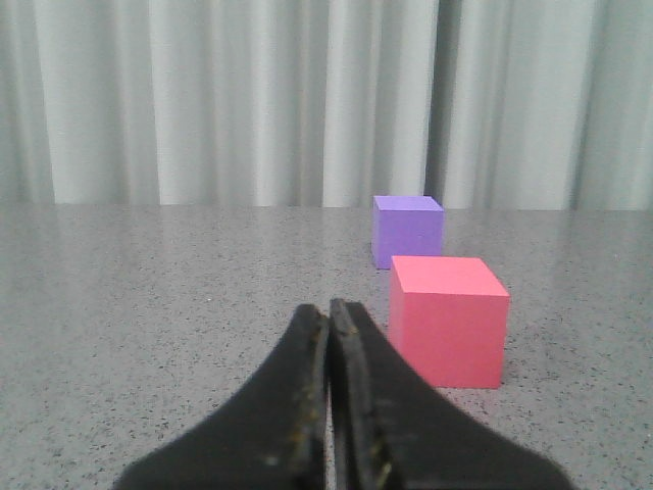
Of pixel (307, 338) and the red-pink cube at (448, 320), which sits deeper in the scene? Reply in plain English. Of pixel (307, 338) and the red-pink cube at (448, 320), the one with the larger depth is the red-pink cube at (448, 320).
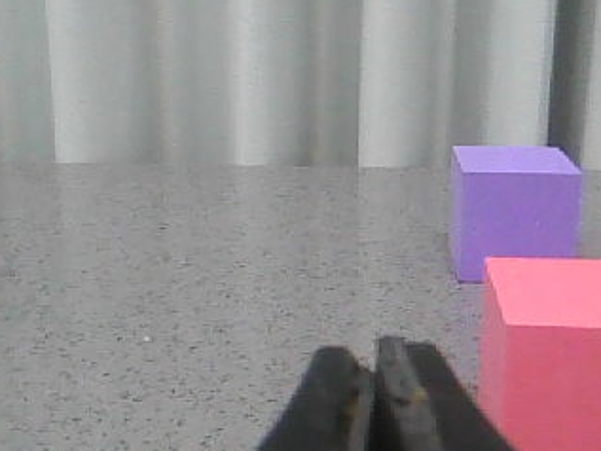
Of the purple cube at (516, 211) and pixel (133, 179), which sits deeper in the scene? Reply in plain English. Of the purple cube at (516, 211) and pixel (133, 179), the one with the larger depth is pixel (133, 179).
